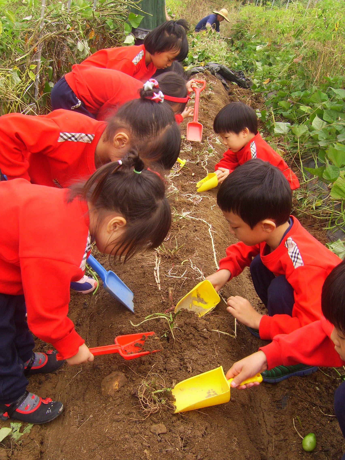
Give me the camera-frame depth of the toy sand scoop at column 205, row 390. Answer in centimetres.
Approx. 106.2 centimetres.
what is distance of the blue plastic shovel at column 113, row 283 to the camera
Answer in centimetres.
Approx. 132.2 centimetres.
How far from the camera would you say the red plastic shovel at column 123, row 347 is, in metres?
Approx. 1.137 metres.
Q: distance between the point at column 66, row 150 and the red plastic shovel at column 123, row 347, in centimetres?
Approx. 57.3 centimetres.
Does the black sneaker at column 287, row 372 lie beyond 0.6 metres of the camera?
Yep.
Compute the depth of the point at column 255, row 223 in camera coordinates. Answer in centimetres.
Approx. 114.9 centimetres.
